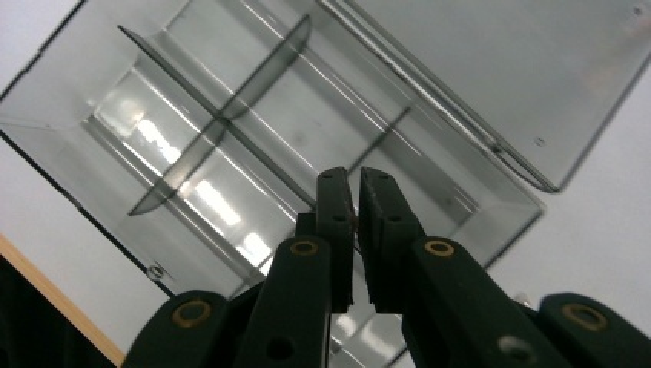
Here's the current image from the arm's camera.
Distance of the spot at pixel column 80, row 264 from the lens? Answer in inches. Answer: 6.9in
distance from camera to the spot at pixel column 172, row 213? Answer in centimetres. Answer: 17.2cm
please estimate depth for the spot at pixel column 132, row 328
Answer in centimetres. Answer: 17.6cm
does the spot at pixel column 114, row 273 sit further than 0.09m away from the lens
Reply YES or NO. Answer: YES
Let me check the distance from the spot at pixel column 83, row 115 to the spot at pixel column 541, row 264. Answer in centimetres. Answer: 24.6cm
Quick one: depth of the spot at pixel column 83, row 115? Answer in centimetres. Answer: 17.2cm
